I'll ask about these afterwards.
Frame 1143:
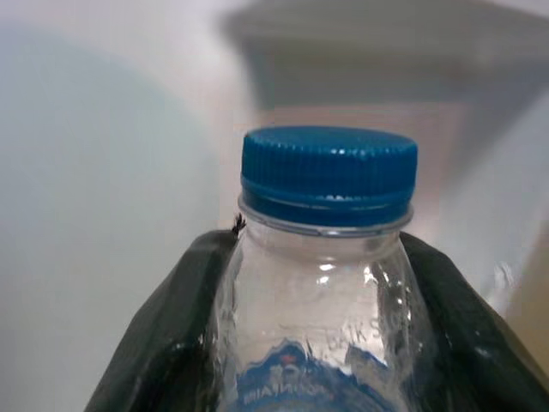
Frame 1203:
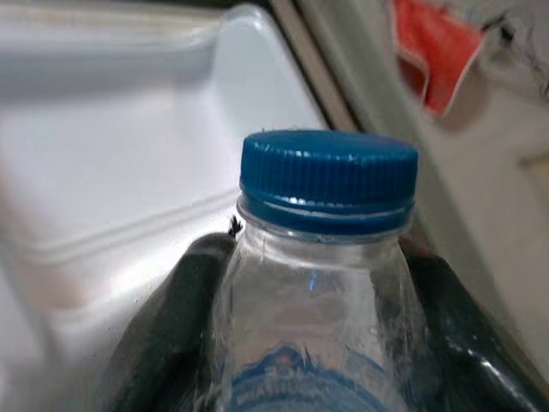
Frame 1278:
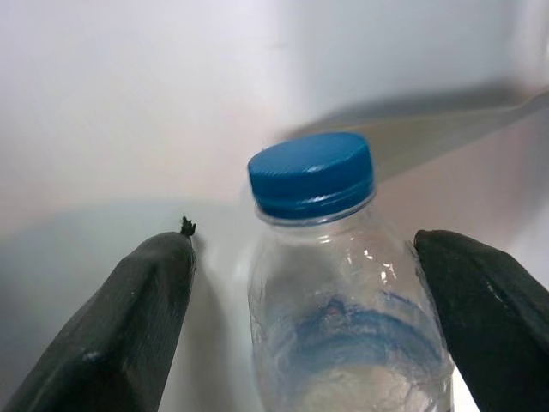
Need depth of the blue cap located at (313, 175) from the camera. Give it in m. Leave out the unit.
0.070

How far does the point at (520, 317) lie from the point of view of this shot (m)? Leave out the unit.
0.063

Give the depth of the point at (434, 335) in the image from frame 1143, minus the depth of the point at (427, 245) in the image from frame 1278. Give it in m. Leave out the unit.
-0.029

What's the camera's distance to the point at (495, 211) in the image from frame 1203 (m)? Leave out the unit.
0.840

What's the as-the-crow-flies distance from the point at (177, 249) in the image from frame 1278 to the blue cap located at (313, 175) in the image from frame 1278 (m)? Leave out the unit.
0.040

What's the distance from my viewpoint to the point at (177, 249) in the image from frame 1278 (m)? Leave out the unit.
0.087

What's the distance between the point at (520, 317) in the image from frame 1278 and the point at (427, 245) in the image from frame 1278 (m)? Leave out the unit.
0.031

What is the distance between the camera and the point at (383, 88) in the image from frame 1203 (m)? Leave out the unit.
0.902

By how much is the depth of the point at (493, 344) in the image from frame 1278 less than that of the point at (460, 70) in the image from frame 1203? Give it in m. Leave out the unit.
0.741

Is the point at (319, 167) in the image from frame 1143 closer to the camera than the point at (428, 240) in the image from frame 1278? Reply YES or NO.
YES.

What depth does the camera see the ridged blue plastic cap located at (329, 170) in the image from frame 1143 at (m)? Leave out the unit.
0.060

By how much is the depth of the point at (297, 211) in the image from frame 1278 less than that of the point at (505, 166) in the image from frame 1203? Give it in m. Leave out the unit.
0.782

